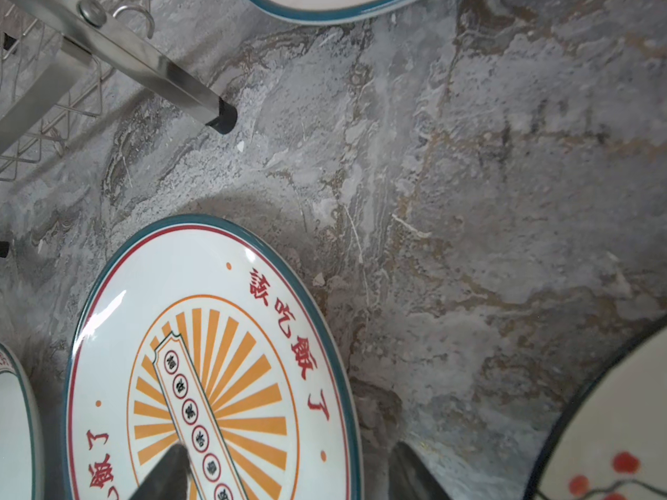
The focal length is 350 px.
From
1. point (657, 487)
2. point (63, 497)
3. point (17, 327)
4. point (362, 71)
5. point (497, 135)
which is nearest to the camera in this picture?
point (657, 487)

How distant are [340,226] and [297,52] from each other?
3.58 inches

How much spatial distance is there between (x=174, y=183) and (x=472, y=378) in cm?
19.0

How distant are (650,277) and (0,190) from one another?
20.20 inches

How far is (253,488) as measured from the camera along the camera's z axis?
155mm

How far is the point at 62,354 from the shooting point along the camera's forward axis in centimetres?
24.9

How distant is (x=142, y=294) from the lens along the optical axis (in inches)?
7.56

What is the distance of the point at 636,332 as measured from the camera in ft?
0.38

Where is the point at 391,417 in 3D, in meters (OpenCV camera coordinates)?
(0.022, 0.062, 0.140)

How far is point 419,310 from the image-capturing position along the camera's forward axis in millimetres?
141

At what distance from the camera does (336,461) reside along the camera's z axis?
0.13 meters

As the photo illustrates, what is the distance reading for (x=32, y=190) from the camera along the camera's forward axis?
12.03 inches

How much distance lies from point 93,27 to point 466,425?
0.645 ft

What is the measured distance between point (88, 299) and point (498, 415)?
224 mm

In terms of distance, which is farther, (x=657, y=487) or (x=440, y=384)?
(x=440, y=384)

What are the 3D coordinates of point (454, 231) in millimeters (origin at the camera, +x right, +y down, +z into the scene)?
(44, -6, 140)

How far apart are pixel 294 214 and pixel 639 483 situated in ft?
0.46

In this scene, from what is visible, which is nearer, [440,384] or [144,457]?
[440,384]

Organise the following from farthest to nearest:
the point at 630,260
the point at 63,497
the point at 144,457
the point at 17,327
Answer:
the point at 17,327 > the point at 63,497 > the point at 144,457 > the point at 630,260

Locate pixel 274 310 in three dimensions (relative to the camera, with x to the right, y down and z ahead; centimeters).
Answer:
(-2.8, 2.6, 15.6)

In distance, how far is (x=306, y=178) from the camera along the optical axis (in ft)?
0.56

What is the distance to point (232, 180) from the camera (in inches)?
7.57

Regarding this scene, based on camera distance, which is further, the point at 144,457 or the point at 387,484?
the point at 144,457
